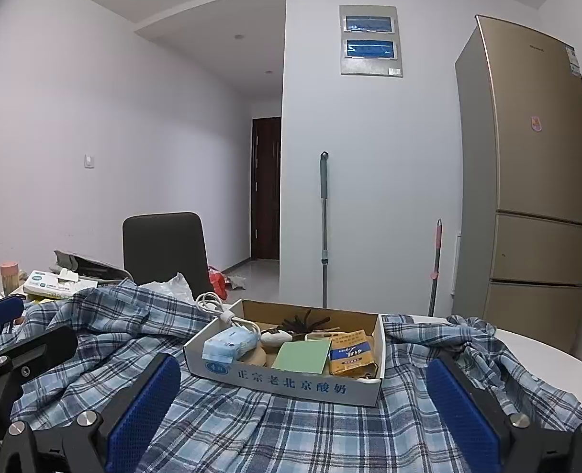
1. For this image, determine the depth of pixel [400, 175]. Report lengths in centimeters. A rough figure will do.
139 cm
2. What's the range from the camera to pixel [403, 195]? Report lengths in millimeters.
1394 mm
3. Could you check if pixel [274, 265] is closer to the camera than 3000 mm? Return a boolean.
false
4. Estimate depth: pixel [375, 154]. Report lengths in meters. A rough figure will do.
1.41 m
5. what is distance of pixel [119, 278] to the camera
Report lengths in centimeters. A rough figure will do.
62 cm
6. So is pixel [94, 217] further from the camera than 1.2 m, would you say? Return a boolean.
true
